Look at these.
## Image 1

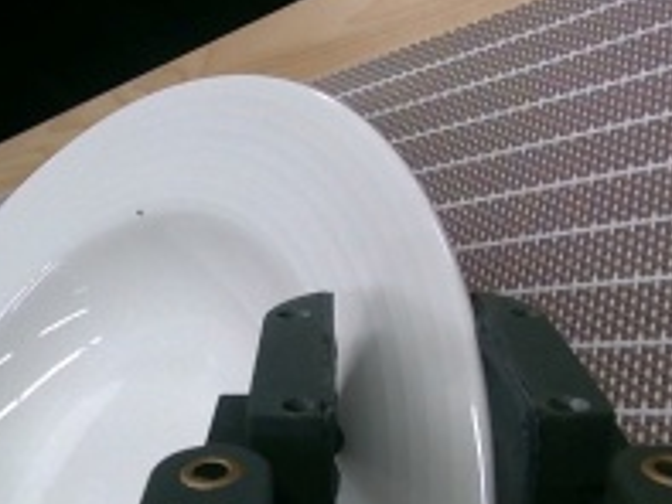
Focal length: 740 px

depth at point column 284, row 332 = 3 inches
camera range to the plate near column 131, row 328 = 7 inches
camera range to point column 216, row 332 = 6 inches
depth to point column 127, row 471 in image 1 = 6 inches
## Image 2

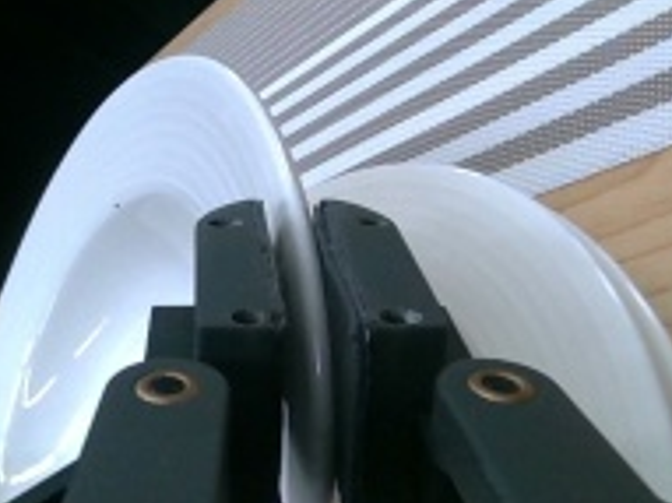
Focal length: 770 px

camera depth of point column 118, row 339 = 8 inches
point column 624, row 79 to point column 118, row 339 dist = 6 inches
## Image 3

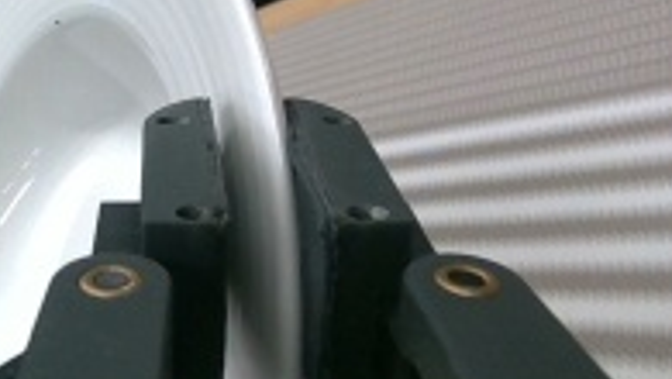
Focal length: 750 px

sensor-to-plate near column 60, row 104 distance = 7 inches
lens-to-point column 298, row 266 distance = 3 inches
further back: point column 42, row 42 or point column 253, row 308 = point column 42, row 42
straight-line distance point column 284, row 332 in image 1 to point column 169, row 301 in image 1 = 4 inches
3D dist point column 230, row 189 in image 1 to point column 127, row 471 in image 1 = 3 inches
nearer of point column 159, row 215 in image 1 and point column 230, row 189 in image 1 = point column 230, row 189 in image 1
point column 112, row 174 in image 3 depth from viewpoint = 8 inches
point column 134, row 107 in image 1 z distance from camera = 7 inches
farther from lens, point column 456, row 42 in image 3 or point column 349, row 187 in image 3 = point column 456, row 42 in image 3
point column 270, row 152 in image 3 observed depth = 3 inches
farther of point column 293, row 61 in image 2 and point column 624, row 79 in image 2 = point column 293, row 61 in image 2
